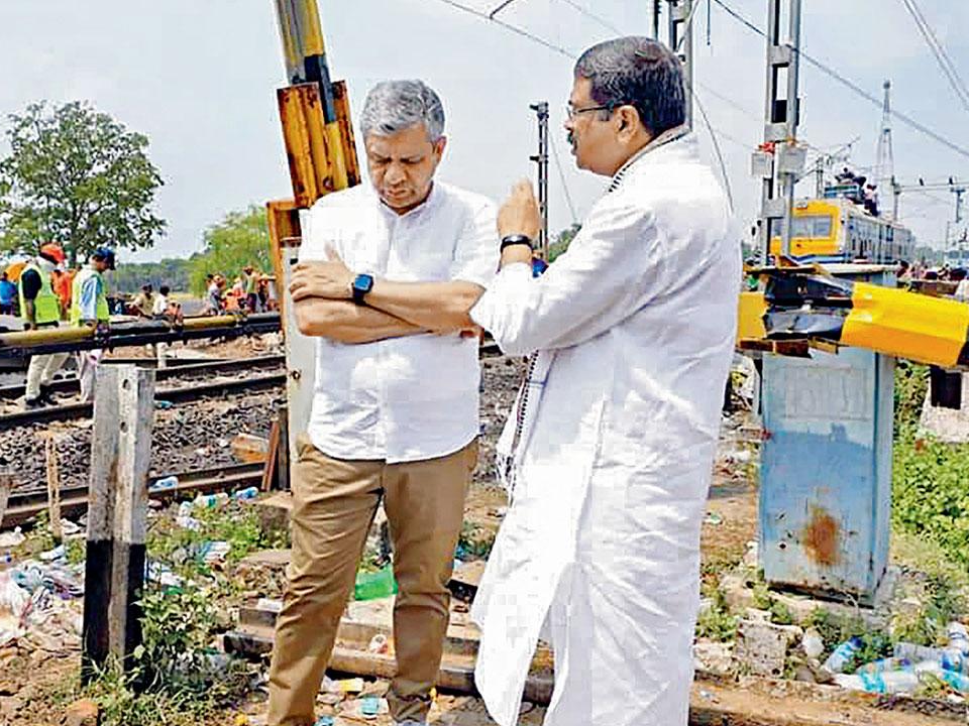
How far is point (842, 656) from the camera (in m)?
3.96
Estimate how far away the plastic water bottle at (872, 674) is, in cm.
366.8
